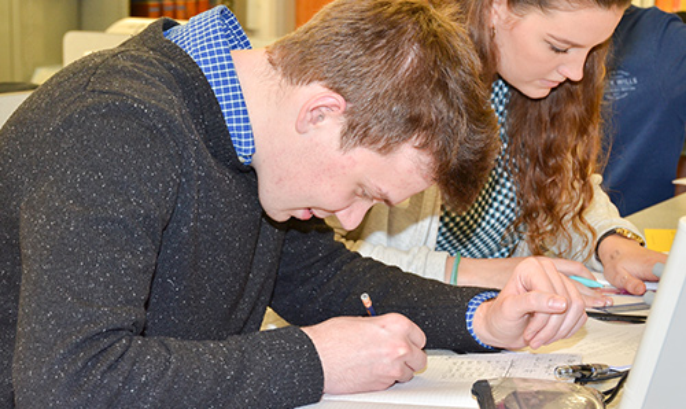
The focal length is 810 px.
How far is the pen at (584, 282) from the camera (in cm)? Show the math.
Edges: (569, 277), (604, 286)
True span across the view ≈ 6.7 cm
Span in pixels = √((604 − 569)² + (286 − 277)²) = 36 px
Distance from the camera = focal length × true span / span in pixels = 810 × 6.7 / 36 = 150.8 cm
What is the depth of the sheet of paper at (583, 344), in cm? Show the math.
Edges: (524, 350), (633, 363)
True span across the view ≈ 16.0 cm
Span in pixels = √((633 − 524)² + (363 − 350)²) = 110 px
Distance from the camera = focal length × true span / span in pixels = 810 × 16.0 / 110 = 117.8 cm
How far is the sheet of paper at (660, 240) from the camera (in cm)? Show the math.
Edges: (644, 232), (676, 232)
True span across the view ≈ 7.2 cm
Span in pixels = 676 − 644 = 32 px
Distance from the camera = focal length × true span / span in pixels = 810 × 7.2 / 32 = 182.2 cm
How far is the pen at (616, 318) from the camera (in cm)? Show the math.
Edges: (587, 315), (646, 320)
True span across the view ≈ 9.5 cm
Span in pixels = √((646 − 587)² + (320 − 315)²) = 59 px
Distance from the camera = focal length × true span / span in pixels = 810 × 9.5 / 59 = 130.4 cm
